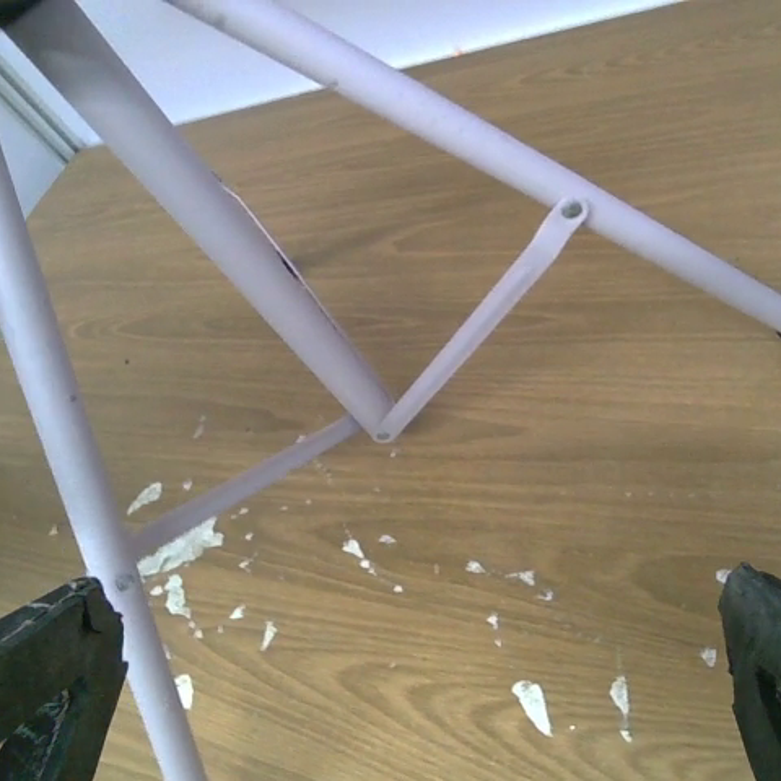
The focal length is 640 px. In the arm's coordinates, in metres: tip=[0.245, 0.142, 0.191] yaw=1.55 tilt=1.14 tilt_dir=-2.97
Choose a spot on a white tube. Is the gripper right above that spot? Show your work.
White tube: pixel (280, 33)
Where the gripper would land: (614, 760)
Error right in the picture ≈ -0.024 m
Error up in the picture ≈ 0.142 m
Picture right, in the arm's axes = (cos(yaw), sin(yaw)) = (cos(1.55), sin(1.55)) = (0.021, 1.000)
Picture up, in the arm's axes = (-sin(yaw), cos(yaw)) = (-1.000, 0.021)
Move = error right · picture right + error up · picture up = -0.024 · (0.021, 1.000) + 0.142 · (-1.000, 0.021) = (-0.143, -0.021) m
Goal = tip + move = (0.245, 0.142) + (-0.143, -0.021) = (0.102, 0.121) m
Length of the move = √((-0.143)² + (-0.021)²) = 0.145 m
Lined up (within 0.02 m)? 0.145 ≥ 0.02, so no
